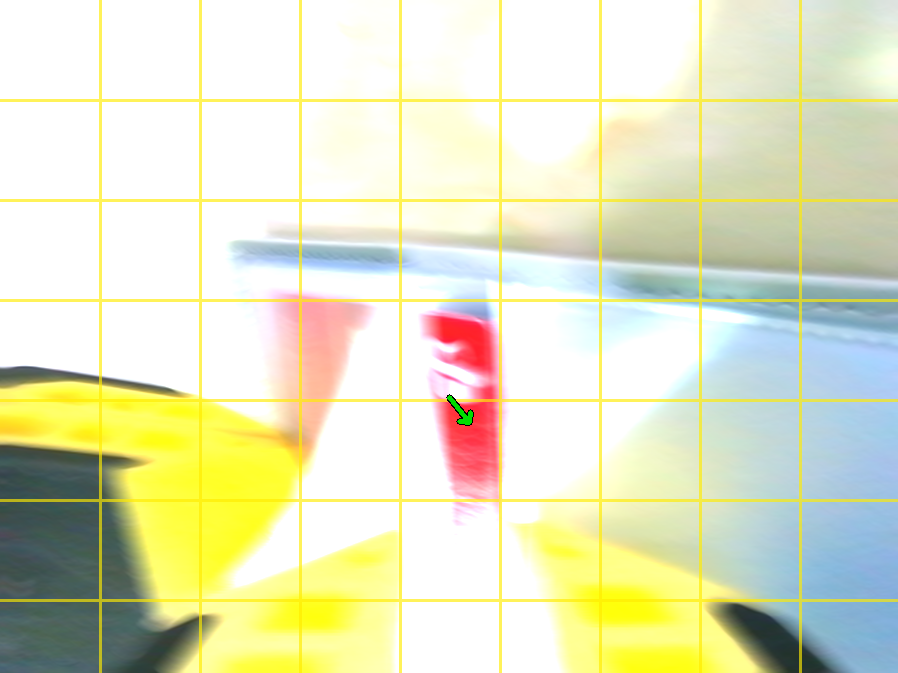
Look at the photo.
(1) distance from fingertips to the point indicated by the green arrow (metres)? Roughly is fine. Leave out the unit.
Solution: 0.02
